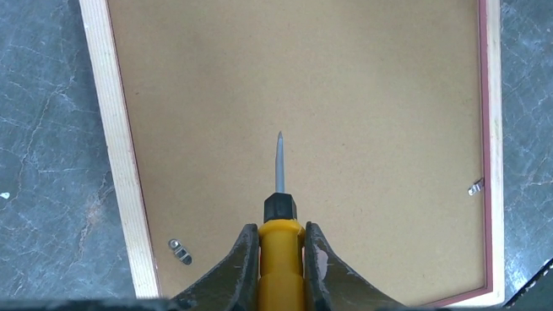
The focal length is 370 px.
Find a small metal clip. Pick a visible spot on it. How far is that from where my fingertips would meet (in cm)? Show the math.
Where the fingertips would meet: at (283, 232), depth ~ 14.9 cm
Small metal clip: at (181, 253), depth ~ 27.7 cm
Ahead = object depth - fingertip depth = 27.7 - 14.9 = 12.8 cm
Right of the fingertips ~ -7.9 cm
Down from the fingertips ~ 3.2 cm
Distance = sqrt(ahead**2 + right**2 + down**2) = sqrt(12.8**2 + (-7.9)**2 + 3.2**2) = 15.4 cm
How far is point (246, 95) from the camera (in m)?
0.276
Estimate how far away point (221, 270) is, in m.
0.094
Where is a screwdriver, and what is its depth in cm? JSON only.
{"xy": [280, 218], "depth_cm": 13.2}
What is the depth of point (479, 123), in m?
0.346
